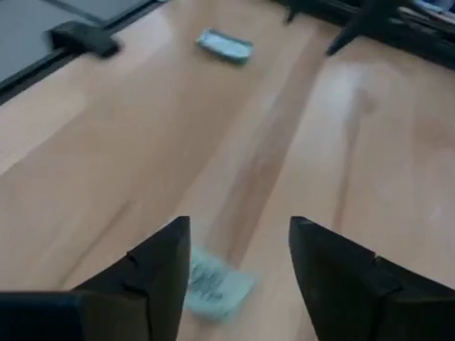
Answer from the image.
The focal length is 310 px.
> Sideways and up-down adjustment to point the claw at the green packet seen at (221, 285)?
You'd go 0.4 cm left and 4.9 cm down.
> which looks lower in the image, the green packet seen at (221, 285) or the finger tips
In the image, the green packet seen at (221, 285) appears lower than the finger tips.
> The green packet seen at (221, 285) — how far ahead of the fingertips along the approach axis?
2.8 cm.
